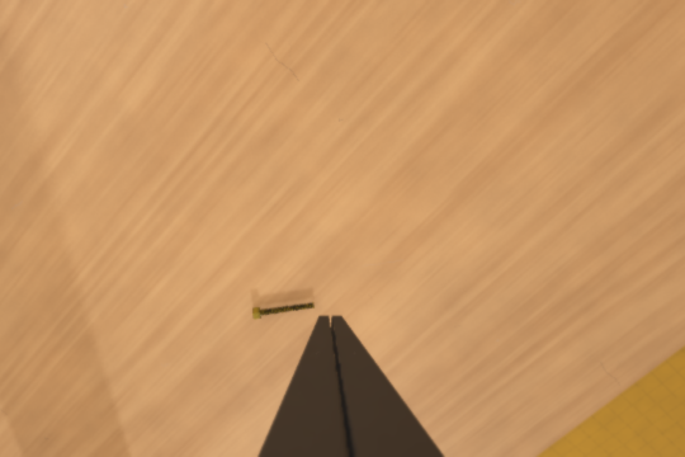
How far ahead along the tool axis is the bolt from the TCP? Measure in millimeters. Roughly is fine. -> About 103 millimeters
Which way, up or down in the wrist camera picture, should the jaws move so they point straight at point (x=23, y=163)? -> Up
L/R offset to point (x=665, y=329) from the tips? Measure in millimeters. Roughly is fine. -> Right: 198 millimeters
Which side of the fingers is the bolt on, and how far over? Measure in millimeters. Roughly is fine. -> Left: 21 millimeters
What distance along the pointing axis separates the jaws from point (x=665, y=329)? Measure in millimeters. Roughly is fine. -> About 110 millimeters
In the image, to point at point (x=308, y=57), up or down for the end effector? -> Up
